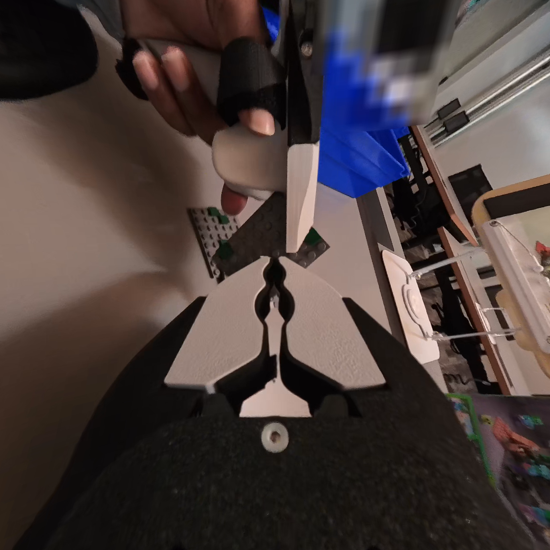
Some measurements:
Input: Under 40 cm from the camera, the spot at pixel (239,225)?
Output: yes
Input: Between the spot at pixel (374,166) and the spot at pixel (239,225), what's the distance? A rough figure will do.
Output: 26 cm
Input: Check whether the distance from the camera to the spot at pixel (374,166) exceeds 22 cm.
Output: yes
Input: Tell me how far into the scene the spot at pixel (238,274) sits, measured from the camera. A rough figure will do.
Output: 11 cm
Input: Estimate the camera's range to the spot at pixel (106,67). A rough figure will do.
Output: 19 cm
